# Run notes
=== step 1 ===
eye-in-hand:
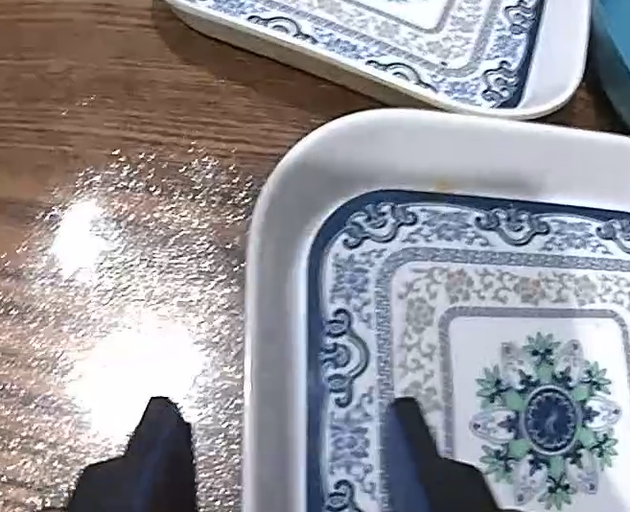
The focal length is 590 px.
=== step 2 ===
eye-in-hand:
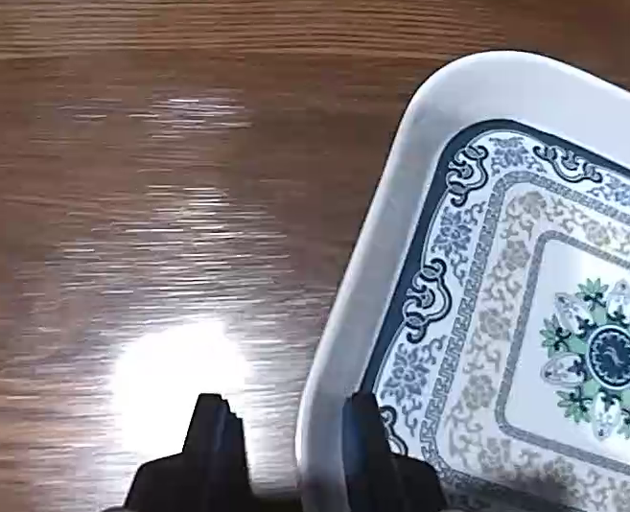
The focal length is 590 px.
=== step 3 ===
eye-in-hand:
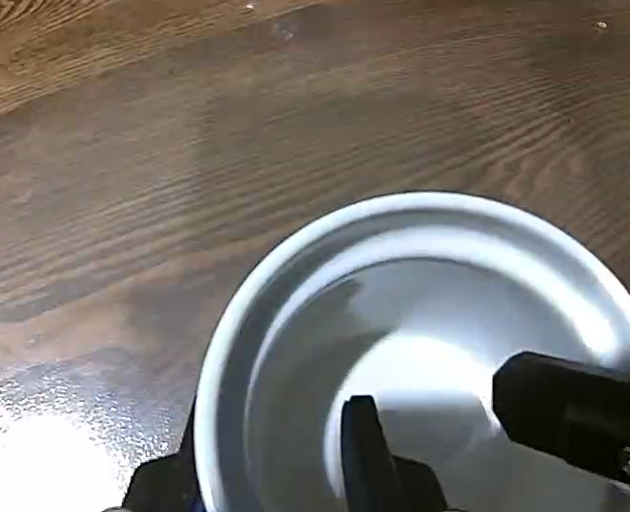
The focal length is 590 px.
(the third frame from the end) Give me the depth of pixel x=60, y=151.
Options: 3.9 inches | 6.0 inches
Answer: 6.0 inches
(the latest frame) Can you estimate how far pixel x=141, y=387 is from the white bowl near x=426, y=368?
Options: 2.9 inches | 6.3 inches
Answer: 2.9 inches
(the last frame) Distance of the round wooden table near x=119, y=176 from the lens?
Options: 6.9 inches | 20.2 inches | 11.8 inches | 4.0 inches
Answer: 6.9 inches
